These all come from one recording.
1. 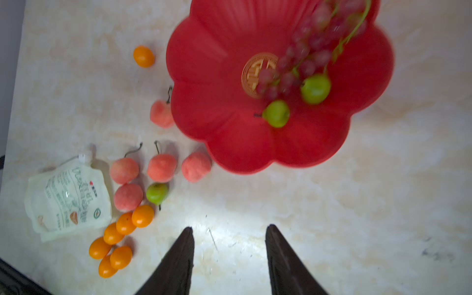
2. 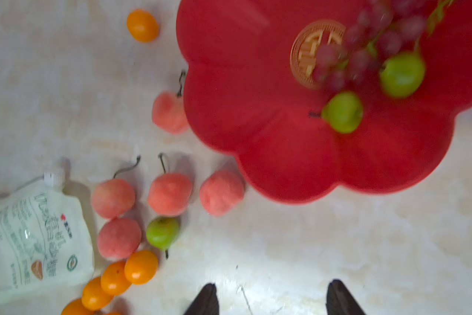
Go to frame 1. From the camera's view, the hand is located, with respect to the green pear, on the right.
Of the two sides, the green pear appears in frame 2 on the left.
